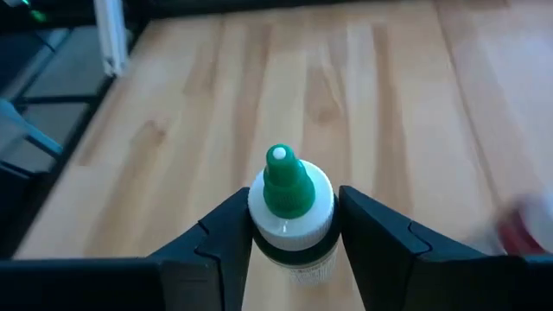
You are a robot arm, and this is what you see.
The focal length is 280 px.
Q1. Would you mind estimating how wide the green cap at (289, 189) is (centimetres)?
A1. 1.5 cm

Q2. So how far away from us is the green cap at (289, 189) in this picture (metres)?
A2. 0.081 m

